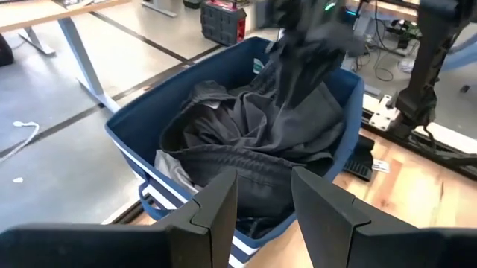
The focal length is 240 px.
- fingertips → the dark garment at pixel [307, 115]: 26.7 centimeters
